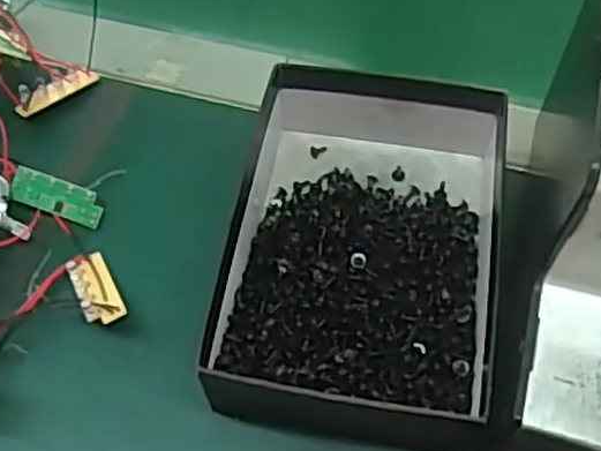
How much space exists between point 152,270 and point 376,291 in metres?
0.108

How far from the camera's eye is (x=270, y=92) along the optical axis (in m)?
0.369

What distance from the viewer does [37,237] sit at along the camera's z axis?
0.379 m

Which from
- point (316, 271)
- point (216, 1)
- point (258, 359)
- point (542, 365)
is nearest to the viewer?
point (542, 365)

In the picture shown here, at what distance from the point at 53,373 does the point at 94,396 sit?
0.023 meters

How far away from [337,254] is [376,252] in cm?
1.8

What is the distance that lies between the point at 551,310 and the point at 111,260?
0.207 meters

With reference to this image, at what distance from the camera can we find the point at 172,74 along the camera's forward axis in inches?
17.26

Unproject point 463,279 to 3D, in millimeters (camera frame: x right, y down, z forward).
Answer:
(74, 25, 357)

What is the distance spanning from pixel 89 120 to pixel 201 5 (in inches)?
19.29

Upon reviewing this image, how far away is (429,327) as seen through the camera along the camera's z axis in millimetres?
342

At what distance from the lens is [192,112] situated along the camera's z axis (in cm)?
42.2

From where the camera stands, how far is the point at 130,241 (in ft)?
1.255

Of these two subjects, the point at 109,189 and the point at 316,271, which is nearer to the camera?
the point at 316,271

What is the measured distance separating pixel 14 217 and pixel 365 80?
0.601ft

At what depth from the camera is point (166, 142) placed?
1.362 ft

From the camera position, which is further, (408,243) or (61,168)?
(61,168)

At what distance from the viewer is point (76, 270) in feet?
1.203

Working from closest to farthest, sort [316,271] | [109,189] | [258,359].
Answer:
[258,359] < [316,271] < [109,189]

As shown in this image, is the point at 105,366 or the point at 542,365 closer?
the point at 542,365

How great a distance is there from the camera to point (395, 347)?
33.7 cm

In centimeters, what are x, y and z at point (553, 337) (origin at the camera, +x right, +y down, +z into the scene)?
(8.7, 3.8, 27.2)

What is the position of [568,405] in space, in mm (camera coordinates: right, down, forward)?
(88, 59, 261)
